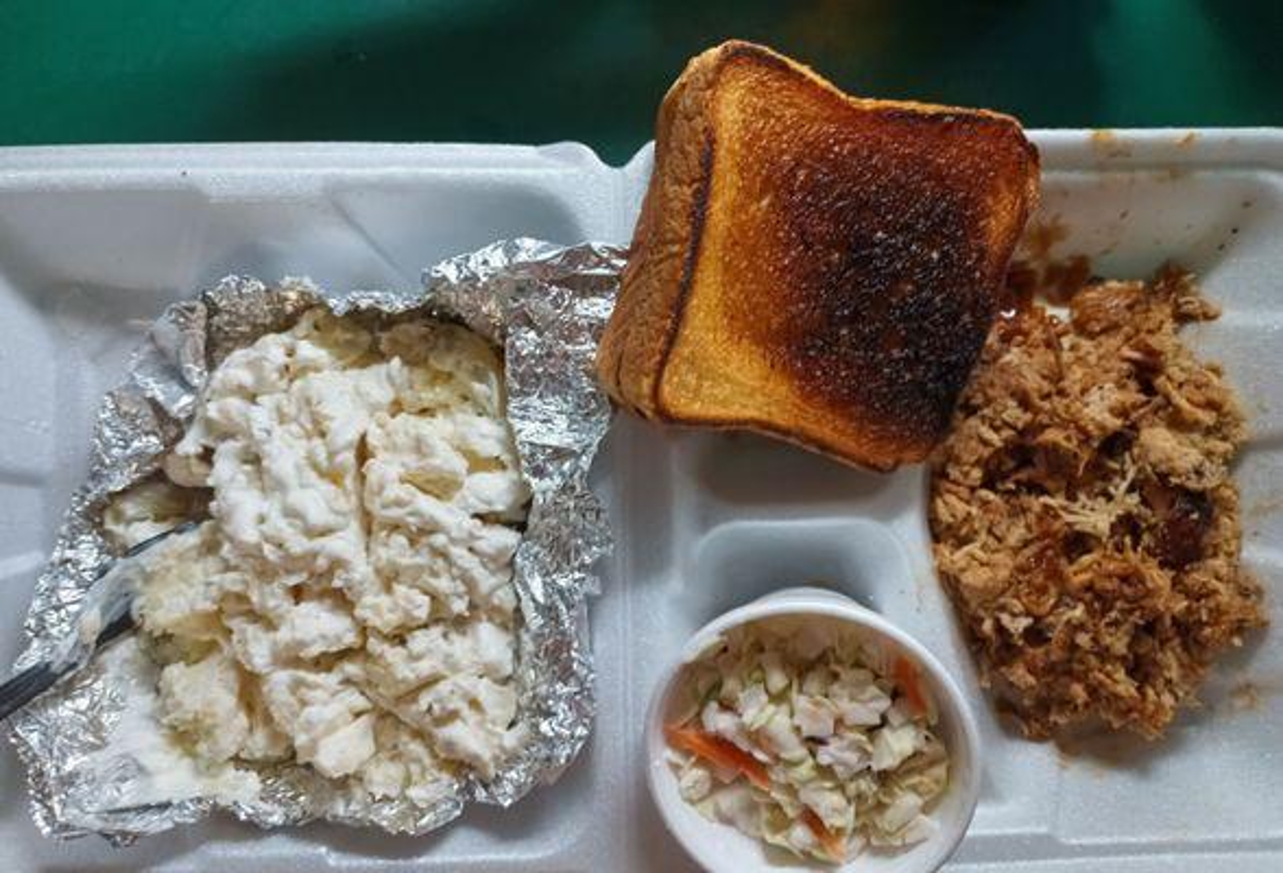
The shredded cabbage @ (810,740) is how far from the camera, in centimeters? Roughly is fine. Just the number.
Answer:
46
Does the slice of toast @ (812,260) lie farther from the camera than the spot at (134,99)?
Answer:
No.
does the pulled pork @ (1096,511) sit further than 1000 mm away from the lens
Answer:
No.
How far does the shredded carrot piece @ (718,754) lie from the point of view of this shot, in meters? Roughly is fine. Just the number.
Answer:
0.46
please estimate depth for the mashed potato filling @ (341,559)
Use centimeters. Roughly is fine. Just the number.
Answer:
46
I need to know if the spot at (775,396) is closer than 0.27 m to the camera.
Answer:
No.
